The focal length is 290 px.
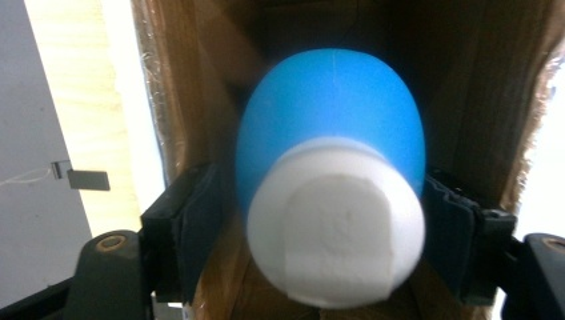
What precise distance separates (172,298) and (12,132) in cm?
133.1

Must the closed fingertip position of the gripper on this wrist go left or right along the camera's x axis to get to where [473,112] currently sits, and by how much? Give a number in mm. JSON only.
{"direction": "right", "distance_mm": 52}

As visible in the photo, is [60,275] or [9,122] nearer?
[9,122]

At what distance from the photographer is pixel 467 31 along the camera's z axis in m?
0.098

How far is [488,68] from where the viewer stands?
86 millimetres

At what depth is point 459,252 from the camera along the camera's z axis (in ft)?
0.234

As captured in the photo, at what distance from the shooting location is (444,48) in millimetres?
116

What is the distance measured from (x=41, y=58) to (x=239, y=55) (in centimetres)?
24.1

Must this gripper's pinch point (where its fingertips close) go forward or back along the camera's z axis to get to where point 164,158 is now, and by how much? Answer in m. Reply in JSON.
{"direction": "back", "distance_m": 0.039}

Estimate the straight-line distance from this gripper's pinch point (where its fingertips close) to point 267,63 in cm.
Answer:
13.6

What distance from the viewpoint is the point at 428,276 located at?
0.334ft

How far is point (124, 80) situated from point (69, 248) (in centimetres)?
123.9

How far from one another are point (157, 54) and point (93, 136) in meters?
0.261

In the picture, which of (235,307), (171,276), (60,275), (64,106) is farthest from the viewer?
(60,275)

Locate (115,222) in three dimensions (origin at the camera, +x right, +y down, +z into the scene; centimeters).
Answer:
(-18.6, 6.8, 31.9)

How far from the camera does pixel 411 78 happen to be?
0.155m

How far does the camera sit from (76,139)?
0.292m

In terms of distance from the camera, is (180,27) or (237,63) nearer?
(180,27)

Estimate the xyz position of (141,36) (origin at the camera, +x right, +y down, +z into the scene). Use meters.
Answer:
(-0.037, -0.033, 0.076)

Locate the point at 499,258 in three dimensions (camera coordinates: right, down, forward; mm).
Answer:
(50, 23, 66)

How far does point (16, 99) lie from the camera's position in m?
0.972

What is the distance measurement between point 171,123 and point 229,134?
0.037 meters

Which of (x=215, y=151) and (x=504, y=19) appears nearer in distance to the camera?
(x=504, y=19)

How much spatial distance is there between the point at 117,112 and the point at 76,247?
118.2 cm

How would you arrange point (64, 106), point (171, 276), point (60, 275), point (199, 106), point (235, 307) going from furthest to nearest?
point (60, 275) → point (64, 106) → point (235, 307) → point (199, 106) → point (171, 276)

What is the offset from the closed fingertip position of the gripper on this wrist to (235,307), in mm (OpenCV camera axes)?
(-33, 64, 27)

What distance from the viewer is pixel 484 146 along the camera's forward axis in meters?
0.087
